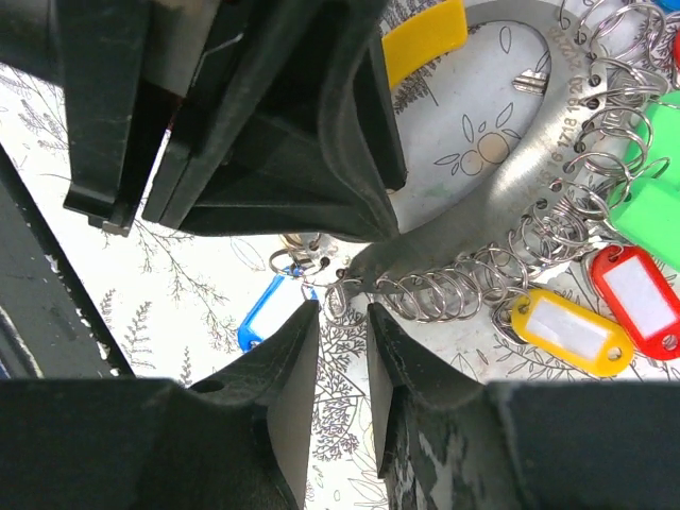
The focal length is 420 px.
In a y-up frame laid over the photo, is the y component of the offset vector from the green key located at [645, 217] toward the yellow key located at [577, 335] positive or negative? negative
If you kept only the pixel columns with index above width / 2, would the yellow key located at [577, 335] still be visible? yes
